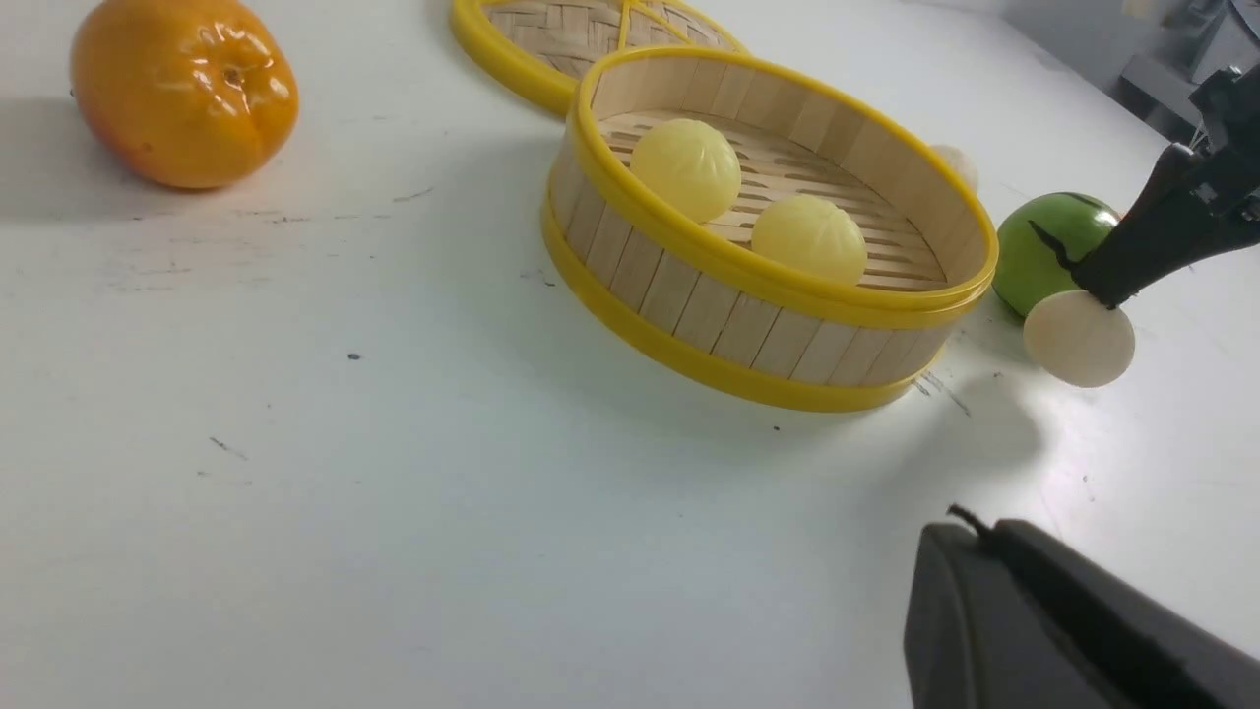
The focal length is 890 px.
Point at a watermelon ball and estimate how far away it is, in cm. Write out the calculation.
Position in the image: (1069, 215)
Endpoints: (1010, 305), (1077, 194)
Apparent size = √((1077 - 1010)² + (305 - 194)²) = 130 px
True size ≈ 6.9 cm
Depth = focal length · true size / apparent size = 890 · 6.9 / 130 = 47.2 cm
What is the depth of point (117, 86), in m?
0.33
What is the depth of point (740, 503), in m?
0.34
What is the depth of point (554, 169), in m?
0.43
